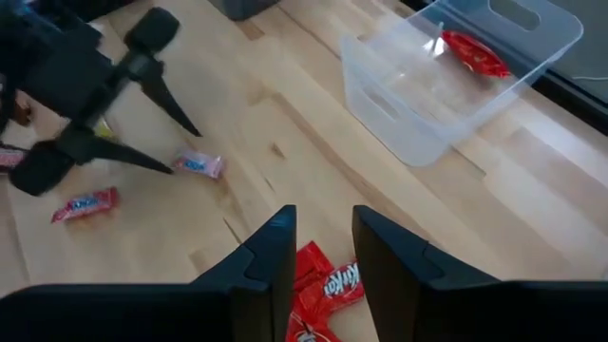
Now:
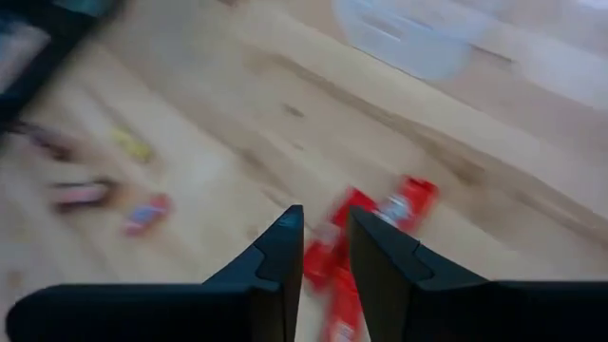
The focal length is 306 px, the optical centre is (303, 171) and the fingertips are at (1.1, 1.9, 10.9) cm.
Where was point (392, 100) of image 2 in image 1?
[373, 172]
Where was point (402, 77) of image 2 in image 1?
[387, 154]
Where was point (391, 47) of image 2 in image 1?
[386, 126]
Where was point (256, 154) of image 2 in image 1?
[228, 179]
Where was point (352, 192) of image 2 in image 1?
[310, 245]
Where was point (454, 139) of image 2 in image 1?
[418, 225]
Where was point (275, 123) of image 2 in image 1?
[255, 156]
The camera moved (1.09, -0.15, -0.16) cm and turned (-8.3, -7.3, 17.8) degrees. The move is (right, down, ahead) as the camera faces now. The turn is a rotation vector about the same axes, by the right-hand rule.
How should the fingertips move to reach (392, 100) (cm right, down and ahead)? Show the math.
In image 1: (373, 172)
Lens distortion: small, but the point shifts too little to triangulate reliably
Estimated depth ≈ 29.4 cm
Right of the camera = (x - centre x) * depth / focal length = (392 - 303) * 29.4 / 306 = 8.6 cm
Down from the camera = (y - centre y) * depth / focal length = (100 - 171) * 29.4 / 306 = -6.8 cm
From the fingertips = (right, down, depth) - fingertips = (8.6, -6.8, 29.4) - (1.1, 1.9, 10.9) = (7.5, -8.7, 18.5) cm
Would the fingertips close on that exact spot? no
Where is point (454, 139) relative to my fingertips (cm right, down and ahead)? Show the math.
In image 1: (418, 225)
Lens distortion: small
Corrected for the turn = (418, 225) rotated by (8.3, 7.3, -17.8) degrees = (468, 137)
Shift in x = 468 - 454 = 14 px
Pixels from centre = 468 - 303 = 165 px
Depth = (focal length * move right - pixels from centre * move ahead) / shift = (306 * 1.09 - 165 * (-0.16)) / 14 = (333.54 - (-26.4)) / 14 = 359.94 / 14 = 25.7 cm
Right of the camera = (x - centre x) * depth / focal length = (454 - 303) * 25.7 / 306 = 12.7 cm
Down from the camera = (y - centre y) * depth / focal length = (139 - 171) * 25.7 / 306 = -2.7 cm
From the fingertips = (right, down, depth) - fingertips = (12.7, -2.7, 25.7) - (1.1, 1.9, 10.9) = (11.6, -4.6, 14.8) cm
Would the fingertips close on that exact spot? no
